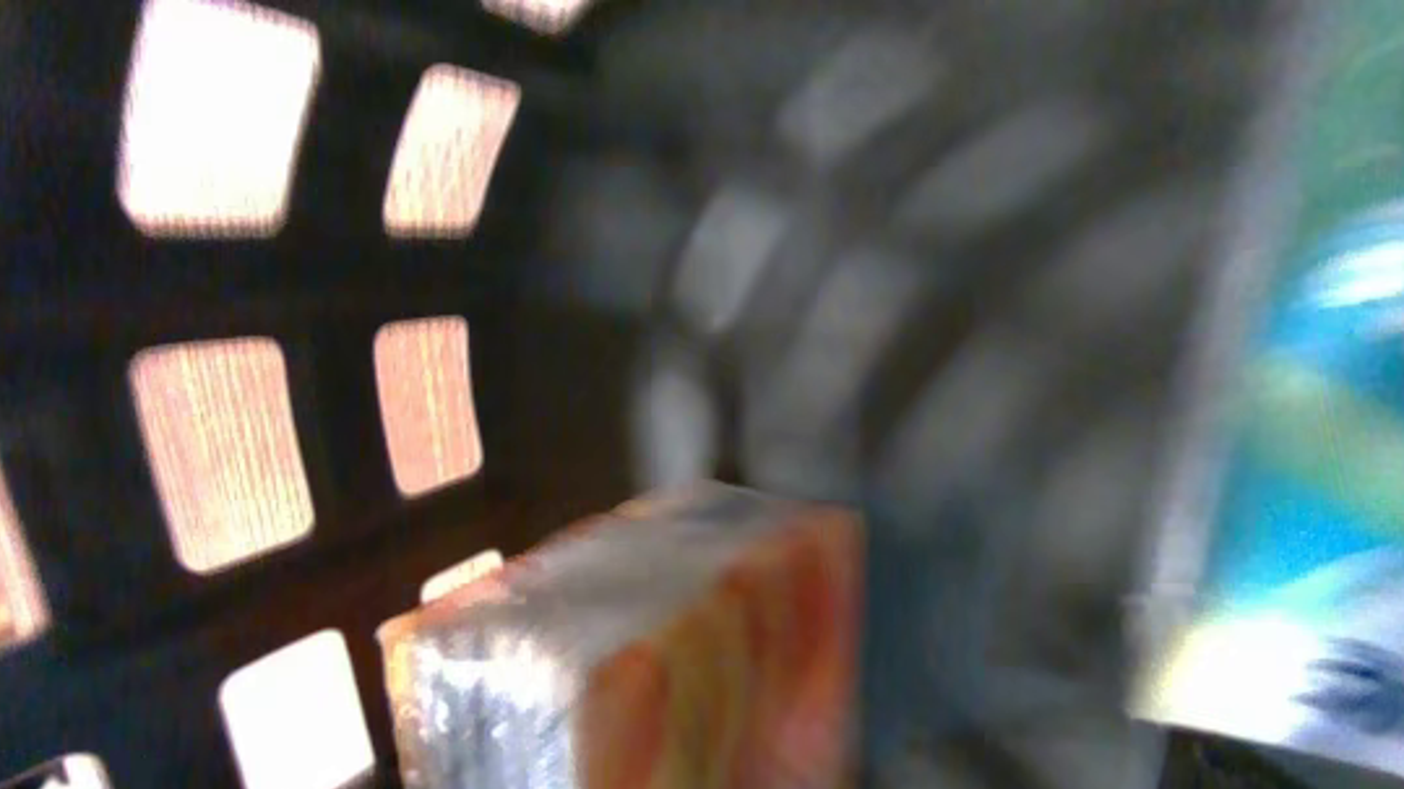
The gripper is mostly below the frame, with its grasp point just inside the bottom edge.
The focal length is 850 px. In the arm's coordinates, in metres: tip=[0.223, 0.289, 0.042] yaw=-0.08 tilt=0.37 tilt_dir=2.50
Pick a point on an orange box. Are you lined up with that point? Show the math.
Orange box: pixel (636, 730)
Going straight down, the gripper lands at: (855, 697)
Offset right in the image ≈ -0.007 m
Offset up in the image ≈ 0.019 m (as if seen from straight overhead; perspective puts the point's pixel below the landing spot)
Image right, in the arm's axes = (cos(yaw), sin(yaw)) = (cos(-0.08), sin(-0.08)) = (0.997, -0.080)
Image up, in the arm's axes = (-sin(yaw), cos(yaw)) = (0.080, 0.997)
Move = offset right × image right + offset up × image up = -0.007 × (0.997, -0.080) + 0.019 × (0.080, 0.997) = (-0.005, 0.020) m
Target = tip + move = (0.223, 0.289) + (-0.005, 0.020) = (0.218, 0.309) m
Distance to move = √((-0.005)² + 0.020²) = 0.021 m
Lined up (within 0.02 m)? 0.021 ≥ 0.02, so no
